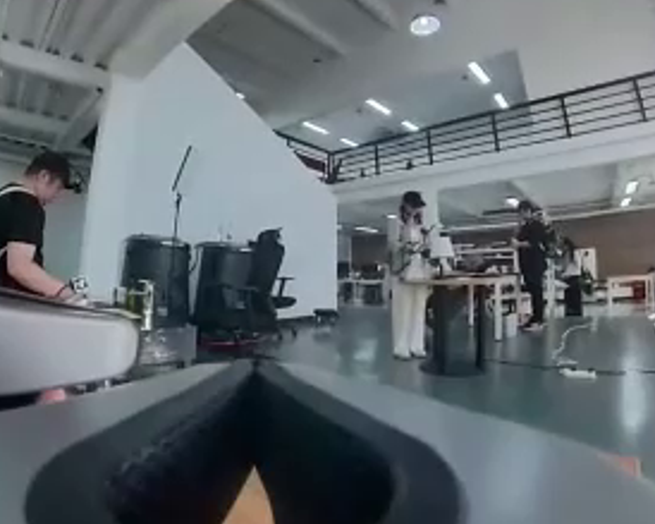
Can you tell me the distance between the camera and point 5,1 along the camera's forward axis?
4.846 feet

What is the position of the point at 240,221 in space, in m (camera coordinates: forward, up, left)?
(4.237, 0.474, 1.044)

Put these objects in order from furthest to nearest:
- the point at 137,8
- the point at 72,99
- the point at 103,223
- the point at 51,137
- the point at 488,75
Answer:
1. the point at 488,75
2. the point at 51,137
3. the point at 72,99
4. the point at 103,223
5. the point at 137,8

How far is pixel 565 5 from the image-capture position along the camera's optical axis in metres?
4.961

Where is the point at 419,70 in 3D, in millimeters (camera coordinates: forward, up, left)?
(6787, 3857, -2021)

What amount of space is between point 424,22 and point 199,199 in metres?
4.947

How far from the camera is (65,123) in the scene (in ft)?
12.079

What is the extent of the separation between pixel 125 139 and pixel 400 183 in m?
5.607

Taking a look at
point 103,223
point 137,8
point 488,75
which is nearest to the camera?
point 137,8

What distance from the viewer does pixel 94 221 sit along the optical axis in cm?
243.4

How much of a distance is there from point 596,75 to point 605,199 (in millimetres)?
2214

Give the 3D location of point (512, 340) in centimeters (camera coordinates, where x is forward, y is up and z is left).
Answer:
(408.3, -94.4, -211.6)

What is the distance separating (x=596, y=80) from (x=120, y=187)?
7093mm

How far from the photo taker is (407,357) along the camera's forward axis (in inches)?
140.81

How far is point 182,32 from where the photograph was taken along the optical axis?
1958 mm

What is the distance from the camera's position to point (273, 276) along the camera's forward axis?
2.925m

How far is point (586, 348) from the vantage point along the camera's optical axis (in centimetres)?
348.4

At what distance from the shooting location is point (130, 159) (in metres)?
2.612

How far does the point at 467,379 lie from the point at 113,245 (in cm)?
297.9

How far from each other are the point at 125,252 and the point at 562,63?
7222mm

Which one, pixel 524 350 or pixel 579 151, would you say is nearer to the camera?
pixel 524 350

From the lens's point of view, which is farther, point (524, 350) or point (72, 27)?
point (524, 350)

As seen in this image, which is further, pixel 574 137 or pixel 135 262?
pixel 574 137
